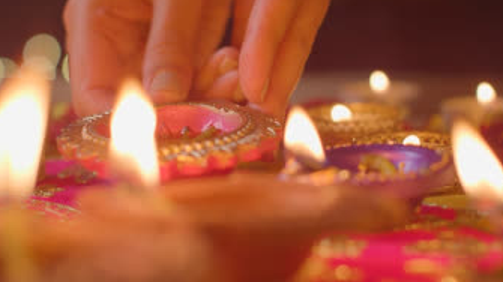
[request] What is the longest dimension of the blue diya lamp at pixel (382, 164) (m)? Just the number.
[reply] 0.06
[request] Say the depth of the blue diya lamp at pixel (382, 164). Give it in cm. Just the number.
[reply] 33
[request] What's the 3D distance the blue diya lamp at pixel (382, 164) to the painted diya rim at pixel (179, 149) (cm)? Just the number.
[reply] 7
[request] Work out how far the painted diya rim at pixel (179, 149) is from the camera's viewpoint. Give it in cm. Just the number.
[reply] 34
